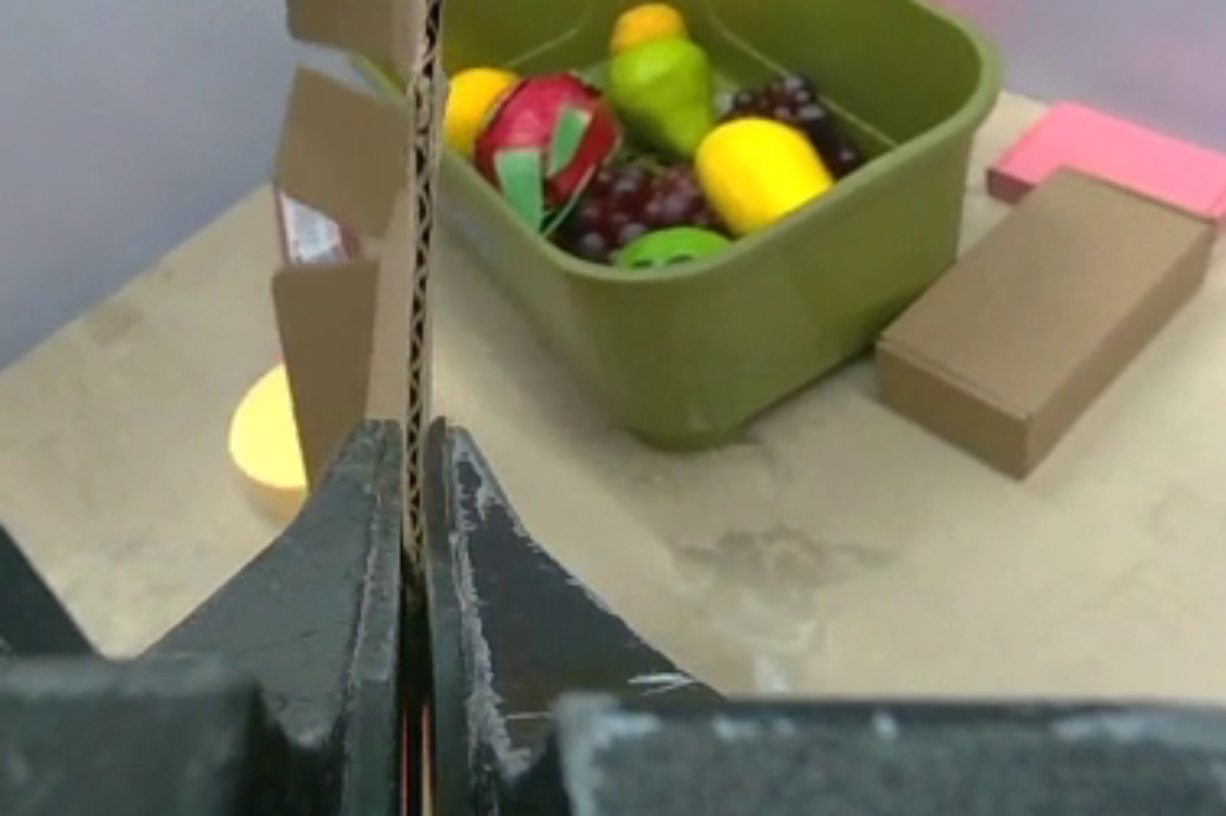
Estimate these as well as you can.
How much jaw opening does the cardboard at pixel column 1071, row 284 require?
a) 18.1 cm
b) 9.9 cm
b) 9.9 cm
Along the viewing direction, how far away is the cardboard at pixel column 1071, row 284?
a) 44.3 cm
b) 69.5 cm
b) 69.5 cm
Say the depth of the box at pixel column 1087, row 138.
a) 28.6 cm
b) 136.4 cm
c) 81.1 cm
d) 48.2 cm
c) 81.1 cm
